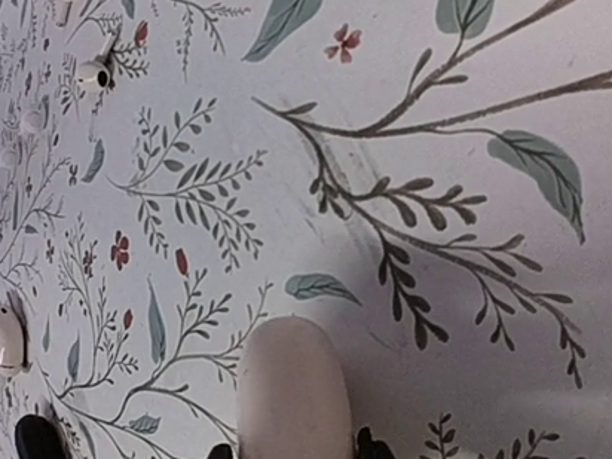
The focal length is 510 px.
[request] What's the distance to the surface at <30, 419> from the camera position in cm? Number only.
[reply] 26.7
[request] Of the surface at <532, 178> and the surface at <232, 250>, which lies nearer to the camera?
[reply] surface at <532, 178>
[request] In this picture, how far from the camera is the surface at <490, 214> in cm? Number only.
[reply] 10.0
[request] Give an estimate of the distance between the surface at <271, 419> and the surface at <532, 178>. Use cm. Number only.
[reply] 6.8
